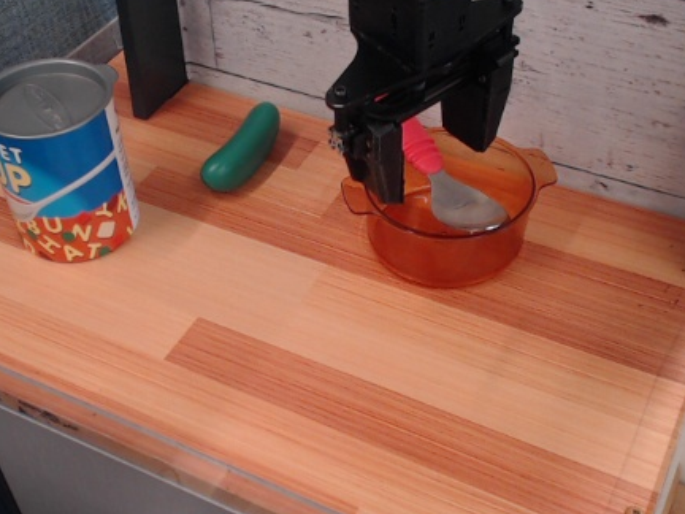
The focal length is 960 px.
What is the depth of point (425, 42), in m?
0.38
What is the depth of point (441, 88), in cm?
41.4
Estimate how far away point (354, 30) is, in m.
0.41
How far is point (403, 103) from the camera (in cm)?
40.4
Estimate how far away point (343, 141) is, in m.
0.39
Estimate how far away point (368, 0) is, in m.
0.39
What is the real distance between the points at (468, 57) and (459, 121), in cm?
4.0
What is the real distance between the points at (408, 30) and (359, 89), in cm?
3.0
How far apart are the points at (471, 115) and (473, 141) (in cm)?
1.5
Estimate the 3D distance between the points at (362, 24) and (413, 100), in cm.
3.8
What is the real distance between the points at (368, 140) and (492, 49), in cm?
7.3
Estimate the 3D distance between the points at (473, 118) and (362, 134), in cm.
7.2
